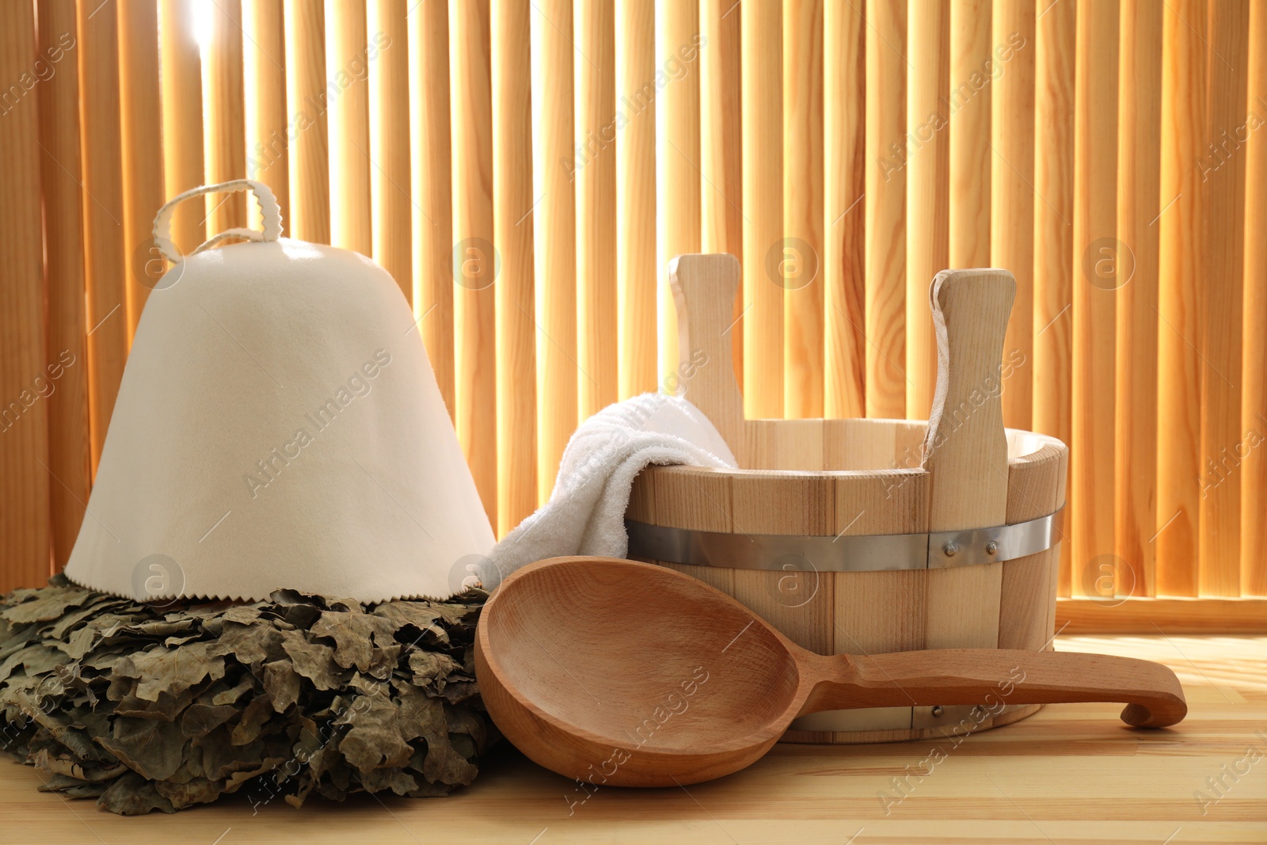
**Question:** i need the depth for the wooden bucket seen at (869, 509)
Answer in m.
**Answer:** 0.847 m.

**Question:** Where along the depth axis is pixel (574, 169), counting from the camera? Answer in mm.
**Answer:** 1121 mm.

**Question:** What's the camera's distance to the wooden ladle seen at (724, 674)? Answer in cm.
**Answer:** 86.8 cm.

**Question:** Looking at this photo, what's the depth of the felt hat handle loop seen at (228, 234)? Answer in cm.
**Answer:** 101.5 cm.

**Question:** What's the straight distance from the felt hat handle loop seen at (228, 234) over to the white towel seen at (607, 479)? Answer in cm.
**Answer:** 32.8 cm.

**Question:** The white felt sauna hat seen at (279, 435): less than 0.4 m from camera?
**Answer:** No.

